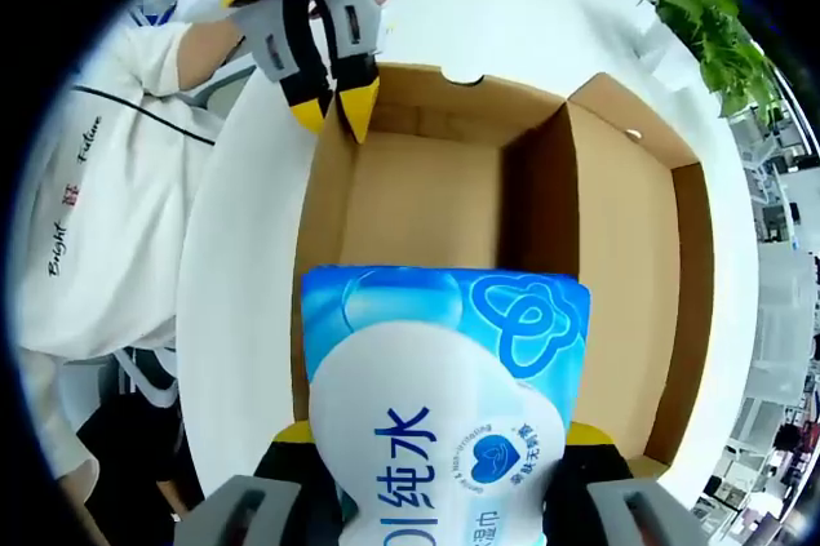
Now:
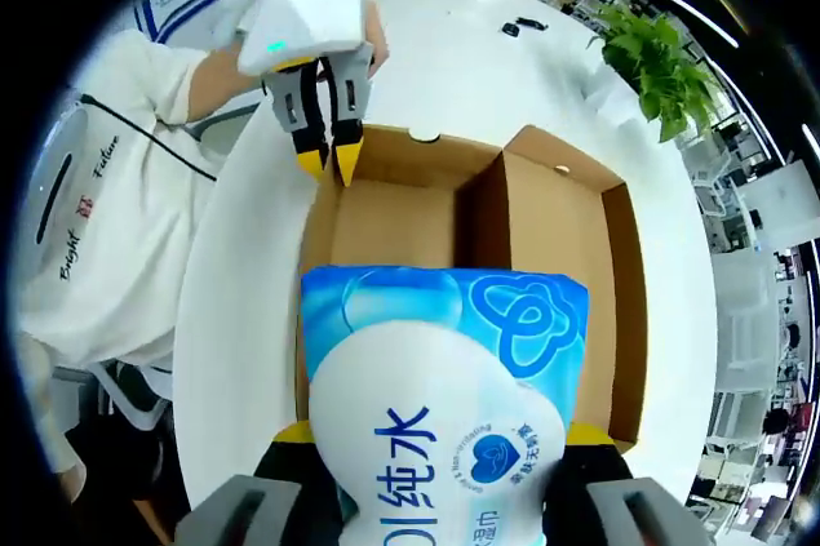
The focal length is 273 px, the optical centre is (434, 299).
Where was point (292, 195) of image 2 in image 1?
[298, 156]
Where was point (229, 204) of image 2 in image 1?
[229, 171]
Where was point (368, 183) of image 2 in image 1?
[392, 137]
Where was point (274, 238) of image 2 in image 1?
[279, 206]
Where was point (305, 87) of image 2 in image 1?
[291, 25]
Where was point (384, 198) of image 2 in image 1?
[412, 153]
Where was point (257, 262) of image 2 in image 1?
[260, 236]
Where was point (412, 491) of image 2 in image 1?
moved
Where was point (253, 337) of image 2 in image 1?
[259, 323]
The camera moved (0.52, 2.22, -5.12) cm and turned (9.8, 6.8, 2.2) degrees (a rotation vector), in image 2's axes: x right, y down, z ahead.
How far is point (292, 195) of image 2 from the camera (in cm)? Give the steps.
In image 1: (298, 156)
Lens distortion: too large to triangulate
Depth ~ 26.1 cm
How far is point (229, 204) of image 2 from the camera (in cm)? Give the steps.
In image 1: (229, 171)
Lens distortion: too large to triangulate
Depth ~ 24.0 cm
